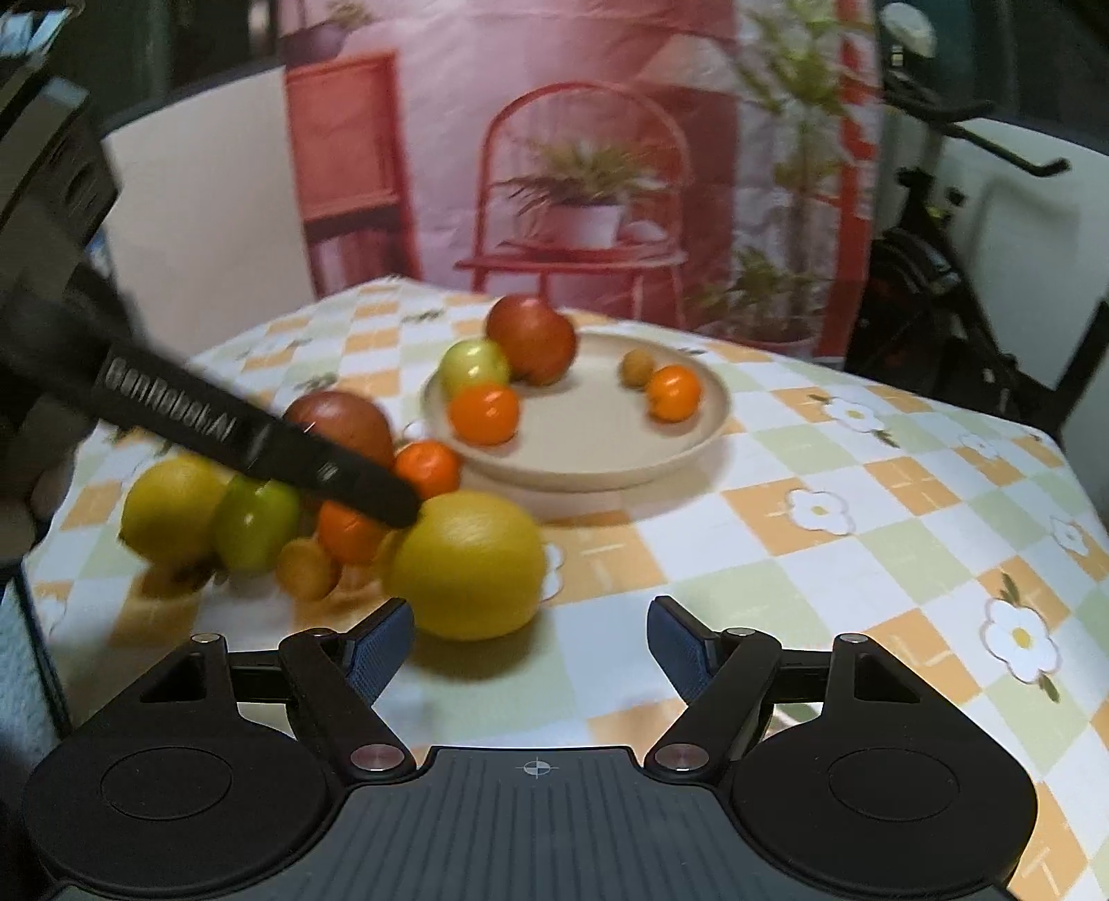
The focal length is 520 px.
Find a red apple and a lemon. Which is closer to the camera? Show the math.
Red apple: at (537, 339), depth ≈ 34.3 cm
Lemon: at (468, 567), depth ≈ 17.4 cm
Comparison: 17.4 < 34.3
Answer: lemon
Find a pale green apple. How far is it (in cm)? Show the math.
Location: (475, 361)
Edge pixels: (439, 373), (506, 357)
Size in pixels = √((506 - 439)² + (373 - 357)²) = 69 px
Physical size ≈ 4.5 cm
Depth = focal length · physical size / size in pixels = 520 · 4.5 / 69 = 33.9 cm
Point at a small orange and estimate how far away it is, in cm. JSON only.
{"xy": [676, 386], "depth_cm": 31.2}
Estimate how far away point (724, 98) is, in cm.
76.2
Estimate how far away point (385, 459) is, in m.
0.254
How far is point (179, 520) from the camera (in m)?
0.214
